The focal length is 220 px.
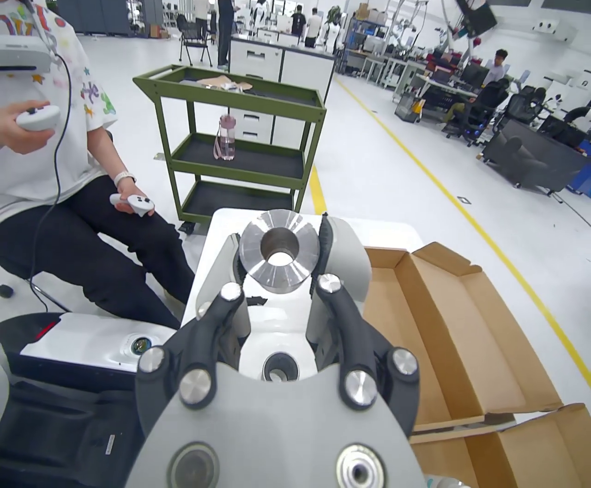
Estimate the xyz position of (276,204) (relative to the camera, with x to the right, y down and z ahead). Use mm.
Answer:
(-76, -171, 1356)

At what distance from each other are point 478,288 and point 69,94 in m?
1.124

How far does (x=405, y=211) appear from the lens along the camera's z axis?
1.735 m

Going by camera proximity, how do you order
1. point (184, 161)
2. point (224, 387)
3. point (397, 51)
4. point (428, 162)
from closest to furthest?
1. point (224, 387)
2. point (184, 161)
3. point (428, 162)
4. point (397, 51)

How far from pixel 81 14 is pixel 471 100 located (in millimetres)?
7710

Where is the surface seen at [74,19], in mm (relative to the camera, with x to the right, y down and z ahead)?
(-4493, -4478, 3969)

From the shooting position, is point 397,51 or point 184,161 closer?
point 184,161

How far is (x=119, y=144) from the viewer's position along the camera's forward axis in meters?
1.806

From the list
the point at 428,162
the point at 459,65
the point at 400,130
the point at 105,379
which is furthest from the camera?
the point at 459,65

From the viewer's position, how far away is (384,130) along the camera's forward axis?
3.057 meters

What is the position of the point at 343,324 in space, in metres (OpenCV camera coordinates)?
(0.019, 0.031, 0.075)

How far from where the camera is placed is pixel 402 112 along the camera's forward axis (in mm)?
3619

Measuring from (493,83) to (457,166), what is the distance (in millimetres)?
1730

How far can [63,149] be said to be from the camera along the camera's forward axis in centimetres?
53.3

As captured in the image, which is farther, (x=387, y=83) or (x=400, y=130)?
(x=387, y=83)

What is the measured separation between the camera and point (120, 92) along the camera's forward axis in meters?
2.566

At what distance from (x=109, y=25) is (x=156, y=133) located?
4.798 metres

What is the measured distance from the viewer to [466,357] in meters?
0.344

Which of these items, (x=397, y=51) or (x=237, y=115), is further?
(x=397, y=51)

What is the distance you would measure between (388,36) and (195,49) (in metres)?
4.033

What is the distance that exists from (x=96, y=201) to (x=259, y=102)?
620 mm

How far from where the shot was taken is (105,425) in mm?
492

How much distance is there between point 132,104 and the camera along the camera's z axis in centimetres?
239.2
